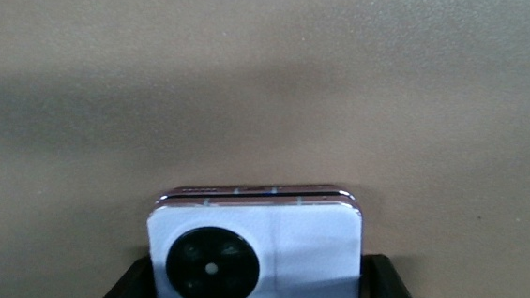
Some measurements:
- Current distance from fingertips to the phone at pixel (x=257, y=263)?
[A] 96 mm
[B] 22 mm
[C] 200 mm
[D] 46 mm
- [D] 46 mm
